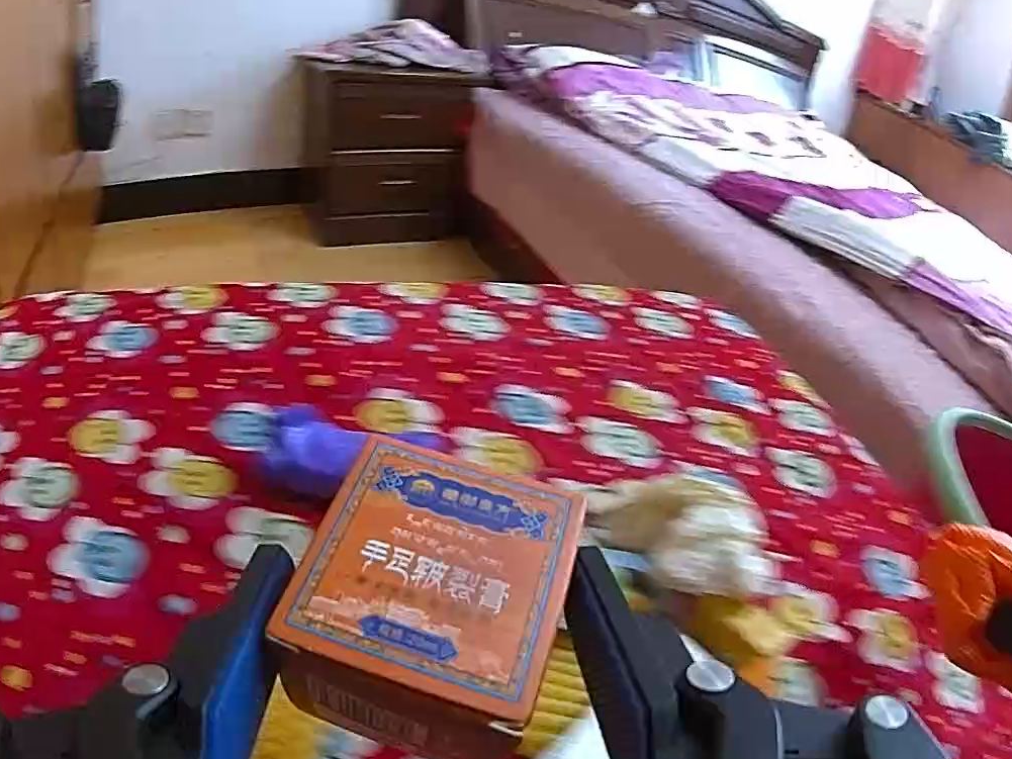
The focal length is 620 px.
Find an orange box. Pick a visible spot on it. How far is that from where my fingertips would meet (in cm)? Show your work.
Where the fingertips would meet: pixel (434, 561), depth: about 13.1 cm
Orange box: pixel (418, 613), depth: about 9.4 cm
Forward = object depth - fingertip depth = 9.4 - 13.1 = -3.7 cm
Right of the fingertips: about -0.2 cm
Down from the fingertips: about -0.1 cm
Total distance = sqrt(forward^2 + right^2 + down^2) = sqrt((-3.7)^2 + (-0.2)^2 + (-0.1)^2) = 3.7 cm
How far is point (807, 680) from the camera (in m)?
0.211
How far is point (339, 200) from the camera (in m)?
1.637
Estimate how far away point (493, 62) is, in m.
1.673
